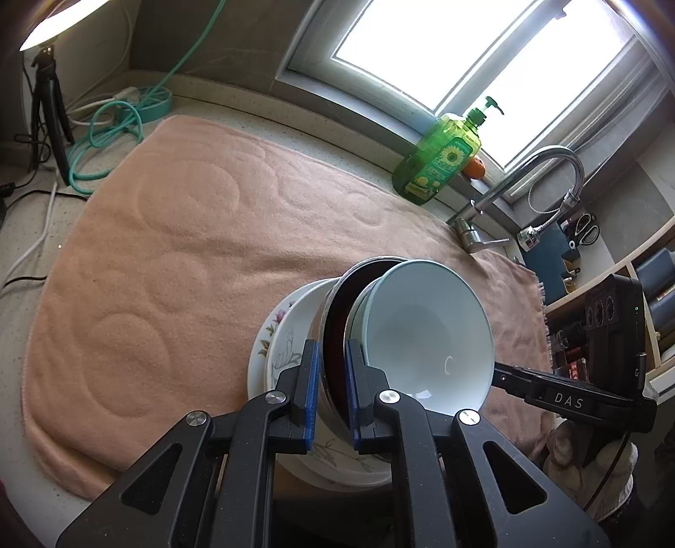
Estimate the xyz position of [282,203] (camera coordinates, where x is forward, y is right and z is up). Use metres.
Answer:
(0.299, -0.061, 0.093)

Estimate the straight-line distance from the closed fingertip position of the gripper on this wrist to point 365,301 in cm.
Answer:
2.9

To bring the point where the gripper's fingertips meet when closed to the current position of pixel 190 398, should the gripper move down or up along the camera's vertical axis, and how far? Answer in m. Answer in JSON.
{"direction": "down", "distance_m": 0.059}

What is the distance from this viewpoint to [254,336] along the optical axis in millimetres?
216

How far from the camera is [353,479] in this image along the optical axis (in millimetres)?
149

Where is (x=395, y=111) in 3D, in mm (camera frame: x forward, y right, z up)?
(516, 152, 407)

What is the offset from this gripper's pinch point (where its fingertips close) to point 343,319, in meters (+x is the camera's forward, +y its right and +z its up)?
(0.008, 0.006, 0.014)

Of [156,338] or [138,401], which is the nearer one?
[138,401]

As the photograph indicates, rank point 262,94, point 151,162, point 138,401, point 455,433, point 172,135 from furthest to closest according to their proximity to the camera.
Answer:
point 262,94 → point 172,135 → point 151,162 → point 138,401 → point 455,433

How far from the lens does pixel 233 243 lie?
9.62 inches

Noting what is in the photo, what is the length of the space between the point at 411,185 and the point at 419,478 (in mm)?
510

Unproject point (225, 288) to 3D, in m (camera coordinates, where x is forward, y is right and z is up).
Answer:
(0.222, -0.098, -0.008)

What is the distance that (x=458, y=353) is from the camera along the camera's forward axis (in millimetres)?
167

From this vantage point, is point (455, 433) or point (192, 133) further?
point (192, 133)

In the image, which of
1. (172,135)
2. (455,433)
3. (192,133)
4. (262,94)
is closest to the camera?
(455,433)

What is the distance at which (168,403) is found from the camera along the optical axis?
0.517 feet

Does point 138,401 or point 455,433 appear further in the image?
point 138,401

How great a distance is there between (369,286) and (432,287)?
5.4 centimetres

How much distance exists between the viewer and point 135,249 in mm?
193

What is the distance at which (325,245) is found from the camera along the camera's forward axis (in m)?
0.297

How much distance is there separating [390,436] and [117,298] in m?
0.232

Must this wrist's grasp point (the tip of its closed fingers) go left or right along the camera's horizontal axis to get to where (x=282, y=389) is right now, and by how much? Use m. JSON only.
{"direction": "left", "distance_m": 0.018}

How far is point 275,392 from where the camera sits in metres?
0.082

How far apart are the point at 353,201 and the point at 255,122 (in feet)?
0.870

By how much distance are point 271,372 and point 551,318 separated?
0.724 m

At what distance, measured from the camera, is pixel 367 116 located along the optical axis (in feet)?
1.482

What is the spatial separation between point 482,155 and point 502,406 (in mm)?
686
